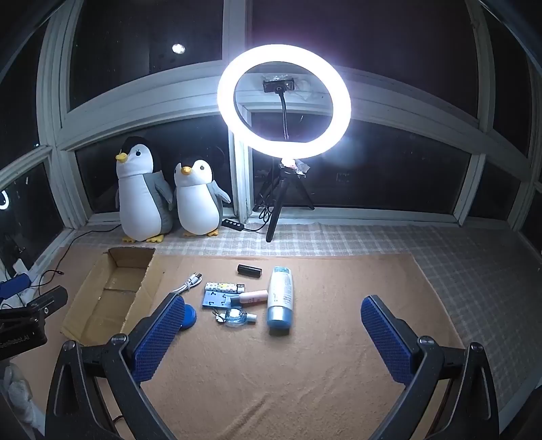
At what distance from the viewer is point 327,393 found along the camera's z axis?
0.239 metres

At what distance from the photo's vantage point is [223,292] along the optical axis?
0.397m

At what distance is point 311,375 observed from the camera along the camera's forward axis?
26.8 centimetres

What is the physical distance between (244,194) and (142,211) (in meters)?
0.293

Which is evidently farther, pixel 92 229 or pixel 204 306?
pixel 92 229

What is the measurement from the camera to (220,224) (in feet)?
1.897

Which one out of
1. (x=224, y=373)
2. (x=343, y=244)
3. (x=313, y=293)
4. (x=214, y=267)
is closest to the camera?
(x=224, y=373)

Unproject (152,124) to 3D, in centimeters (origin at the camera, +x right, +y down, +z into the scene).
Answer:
(-33.9, -31.4, 46.3)

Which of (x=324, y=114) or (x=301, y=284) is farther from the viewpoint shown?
(x=324, y=114)

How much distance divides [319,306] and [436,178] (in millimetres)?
640

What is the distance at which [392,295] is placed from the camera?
38.5 cm

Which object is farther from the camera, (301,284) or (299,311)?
(301,284)

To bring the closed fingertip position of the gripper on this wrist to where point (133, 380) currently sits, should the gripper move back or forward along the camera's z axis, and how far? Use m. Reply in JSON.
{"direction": "back", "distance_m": 0.086}

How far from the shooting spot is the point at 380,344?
82mm

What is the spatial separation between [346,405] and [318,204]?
557 millimetres

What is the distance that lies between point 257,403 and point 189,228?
1.477 feet

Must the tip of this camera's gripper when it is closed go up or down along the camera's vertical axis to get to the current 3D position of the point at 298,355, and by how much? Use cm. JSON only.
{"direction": "down", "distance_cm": 15.9}

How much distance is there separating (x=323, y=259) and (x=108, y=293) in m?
0.525

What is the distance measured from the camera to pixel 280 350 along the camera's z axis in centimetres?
30.7

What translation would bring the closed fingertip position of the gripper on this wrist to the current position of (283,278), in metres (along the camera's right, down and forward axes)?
(0.020, 0.048, 0.276)

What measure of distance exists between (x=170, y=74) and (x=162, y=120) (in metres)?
0.135

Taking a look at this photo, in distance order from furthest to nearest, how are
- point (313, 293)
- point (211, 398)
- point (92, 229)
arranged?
point (92, 229)
point (313, 293)
point (211, 398)

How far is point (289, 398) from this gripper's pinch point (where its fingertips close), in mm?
231

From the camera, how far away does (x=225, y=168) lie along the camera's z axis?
0.573 meters

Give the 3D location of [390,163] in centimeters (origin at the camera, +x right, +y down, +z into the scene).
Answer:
(37.4, -22.4, 55.7)

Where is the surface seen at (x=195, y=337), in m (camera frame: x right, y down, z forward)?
(-0.134, 0.180, 0.317)

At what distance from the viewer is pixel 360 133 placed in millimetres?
508
